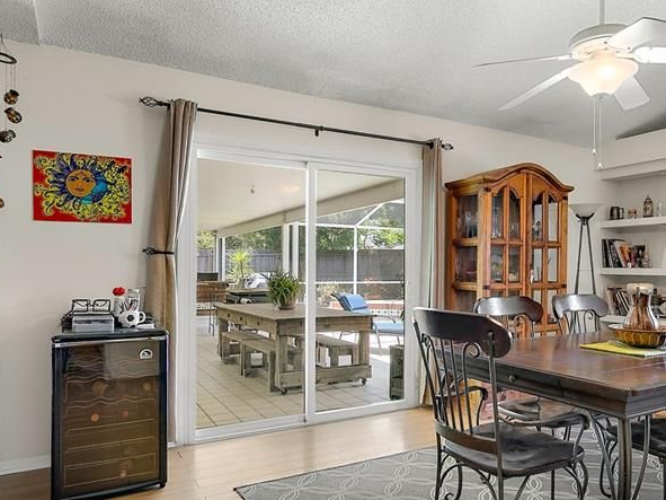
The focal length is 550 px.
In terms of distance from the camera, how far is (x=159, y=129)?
3.67m

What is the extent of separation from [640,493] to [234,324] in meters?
2.75

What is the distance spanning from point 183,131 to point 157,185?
38cm

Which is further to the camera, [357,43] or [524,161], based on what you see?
[524,161]

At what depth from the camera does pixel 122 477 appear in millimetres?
2883

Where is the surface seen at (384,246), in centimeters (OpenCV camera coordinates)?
(44, -2, 447)

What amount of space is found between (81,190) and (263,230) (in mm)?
1174

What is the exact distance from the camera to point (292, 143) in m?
4.05

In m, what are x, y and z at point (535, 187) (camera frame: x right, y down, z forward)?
(1.72, -0.52, 4.49)

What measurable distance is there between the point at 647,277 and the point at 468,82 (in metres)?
2.88

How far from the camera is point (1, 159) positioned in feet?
10.8

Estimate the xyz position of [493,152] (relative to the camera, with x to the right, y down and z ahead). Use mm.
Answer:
(1486, -886, 4949)

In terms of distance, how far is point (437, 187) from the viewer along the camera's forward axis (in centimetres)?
443

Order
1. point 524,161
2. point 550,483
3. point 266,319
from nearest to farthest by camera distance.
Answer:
point 550,483 < point 266,319 < point 524,161

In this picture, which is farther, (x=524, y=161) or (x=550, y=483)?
(x=524, y=161)

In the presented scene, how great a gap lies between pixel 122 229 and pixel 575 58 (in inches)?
108

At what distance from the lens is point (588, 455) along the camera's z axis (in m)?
3.20

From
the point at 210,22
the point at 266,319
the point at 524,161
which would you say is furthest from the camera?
the point at 524,161

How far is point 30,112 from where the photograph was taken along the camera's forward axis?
11.0 feet

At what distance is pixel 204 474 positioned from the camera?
3140 millimetres

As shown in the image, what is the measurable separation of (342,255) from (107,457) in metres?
2.13

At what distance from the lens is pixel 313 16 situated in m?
3.32

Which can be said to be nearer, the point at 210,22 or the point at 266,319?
the point at 210,22
